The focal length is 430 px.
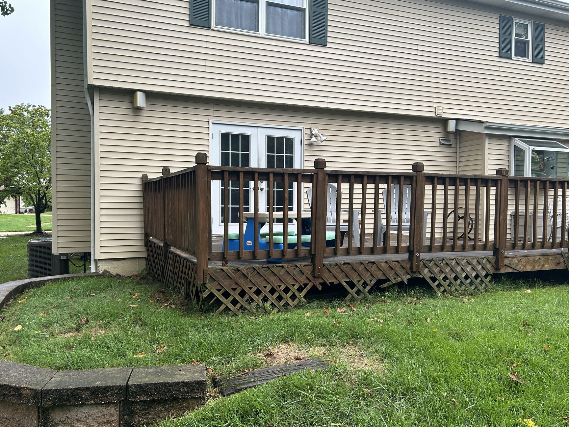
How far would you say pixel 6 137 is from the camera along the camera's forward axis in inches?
732

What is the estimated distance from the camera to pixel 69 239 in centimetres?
743

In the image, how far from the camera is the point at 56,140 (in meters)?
7.35

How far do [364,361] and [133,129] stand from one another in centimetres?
527

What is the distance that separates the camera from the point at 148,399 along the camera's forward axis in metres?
2.34

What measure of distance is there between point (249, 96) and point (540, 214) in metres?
6.53

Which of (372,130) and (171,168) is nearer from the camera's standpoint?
(171,168)

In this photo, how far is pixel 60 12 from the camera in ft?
24.4

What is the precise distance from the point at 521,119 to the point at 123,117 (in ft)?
26.7

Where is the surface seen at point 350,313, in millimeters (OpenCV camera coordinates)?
(668, 1013, 4351)

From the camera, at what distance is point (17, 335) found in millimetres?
3463

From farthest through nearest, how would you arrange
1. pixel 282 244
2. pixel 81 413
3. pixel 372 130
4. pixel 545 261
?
pixel 372 130
pixel 545 261
pixel 282 244
pixel 81 413

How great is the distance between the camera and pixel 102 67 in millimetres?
6346

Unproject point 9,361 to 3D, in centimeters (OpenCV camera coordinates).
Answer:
(-169, 91, 262)

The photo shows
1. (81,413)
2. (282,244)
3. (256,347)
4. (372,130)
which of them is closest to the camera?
(81,413)

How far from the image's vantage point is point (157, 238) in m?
5.92

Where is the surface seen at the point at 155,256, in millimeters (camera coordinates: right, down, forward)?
(-1882, 634, 6225)

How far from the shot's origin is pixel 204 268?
4.11 metres

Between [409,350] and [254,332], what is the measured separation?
1.25m

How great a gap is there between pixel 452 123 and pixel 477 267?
422 centimetres

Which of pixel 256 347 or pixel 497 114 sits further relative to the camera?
pixel 497 114

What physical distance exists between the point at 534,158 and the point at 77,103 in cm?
927

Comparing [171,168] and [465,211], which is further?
[171,168]
